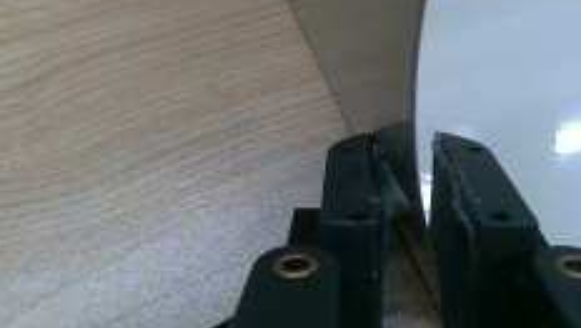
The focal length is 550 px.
| distant one of the spot at <279, 113>, the spot at <457, 176> | spot at <279, 113> |
| the spot at <549, 111> depth (from camera) (centimeters) | 12.4 |
| the spot at <56, 259> or the spot at <239, 36> farther away | spot at <239, 36> |
| point-to-point distance the spot at <264, 108>–the spot at <279, 113> (centimeters) | 0.4 |
